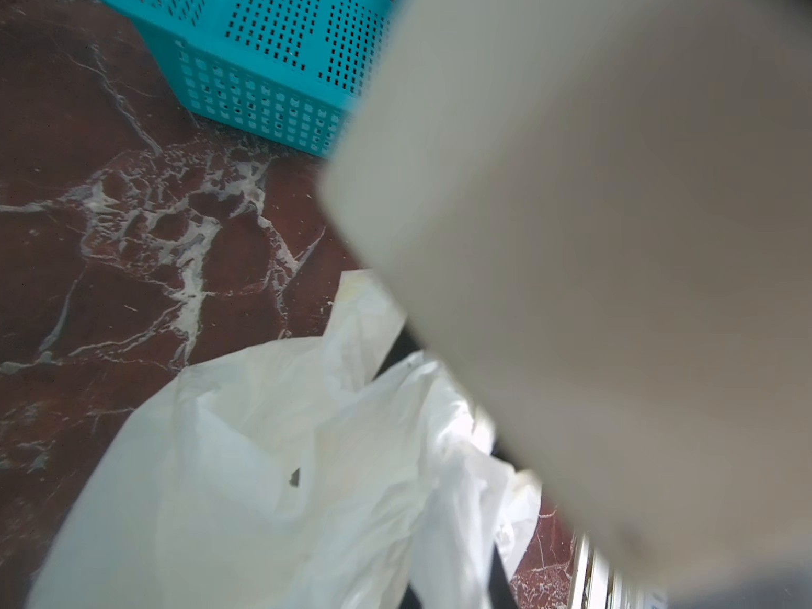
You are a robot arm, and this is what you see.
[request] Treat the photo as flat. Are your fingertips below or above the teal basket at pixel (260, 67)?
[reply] below
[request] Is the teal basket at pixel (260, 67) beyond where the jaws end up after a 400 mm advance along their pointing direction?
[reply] no
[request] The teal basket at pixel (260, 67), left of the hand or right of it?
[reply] left
